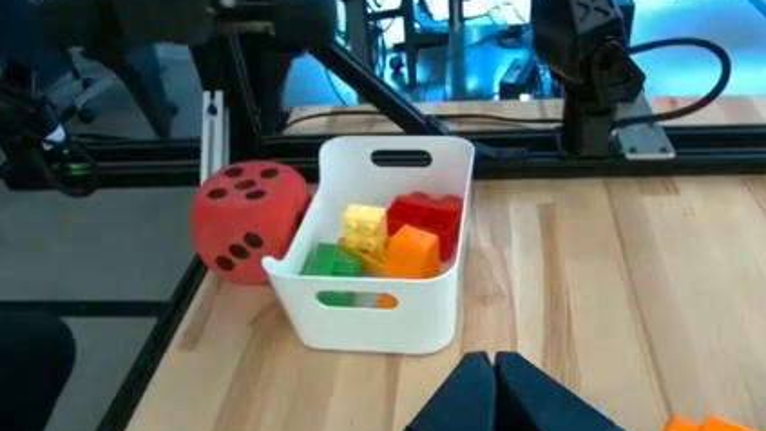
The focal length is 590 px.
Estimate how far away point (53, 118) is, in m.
0.634
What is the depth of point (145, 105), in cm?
42.0
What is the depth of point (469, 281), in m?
0.502
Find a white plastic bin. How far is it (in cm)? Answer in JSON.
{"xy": [415, 326], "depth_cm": 41.8}
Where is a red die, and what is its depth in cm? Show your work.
Pixel: (250, 205)
Edges: (216, 273), (272, 161)
Apparent span = sqrt((272 - 216)^2 + (273 - 161)^2) = 125 px
Real span ≈ 10.7 cm
Depth = focal length * real span / apparent span = 590 * 10.7 / 125 = 50.5 cm
